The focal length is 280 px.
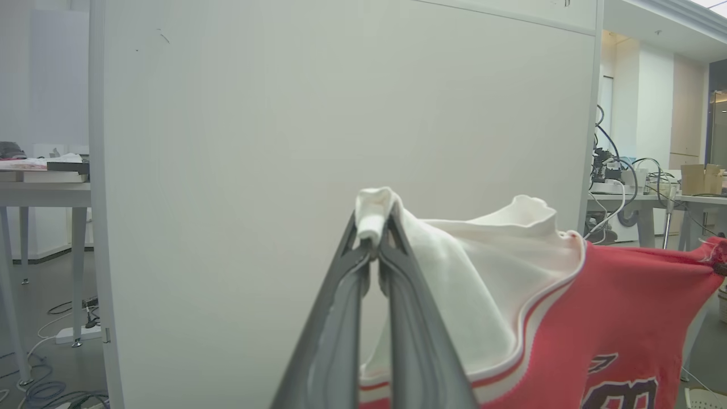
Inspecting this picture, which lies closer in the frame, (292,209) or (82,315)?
(292,209)

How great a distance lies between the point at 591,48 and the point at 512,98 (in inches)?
11.78

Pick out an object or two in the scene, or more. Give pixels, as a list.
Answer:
- white sleeve (454,272)

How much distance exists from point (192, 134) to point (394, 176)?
17.51 inches

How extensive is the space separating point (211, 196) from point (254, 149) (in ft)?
0.44

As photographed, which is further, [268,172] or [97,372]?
[97,372]

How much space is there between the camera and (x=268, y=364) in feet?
2.09

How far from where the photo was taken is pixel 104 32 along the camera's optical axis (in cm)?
51.3

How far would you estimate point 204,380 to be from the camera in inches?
24.06

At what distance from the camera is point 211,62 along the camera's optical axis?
0.56 m

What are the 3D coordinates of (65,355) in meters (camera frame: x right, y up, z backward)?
(-1.279, -0.694, -1.092)

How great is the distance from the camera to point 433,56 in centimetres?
65.6

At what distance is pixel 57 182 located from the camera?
58.9 centimetres

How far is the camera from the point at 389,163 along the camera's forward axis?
25.87 inches

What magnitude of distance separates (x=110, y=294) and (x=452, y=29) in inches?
38.19

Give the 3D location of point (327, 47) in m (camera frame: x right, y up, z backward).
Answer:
(-0.079, 0.323, -0.604)

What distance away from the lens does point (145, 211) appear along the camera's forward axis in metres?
0.56
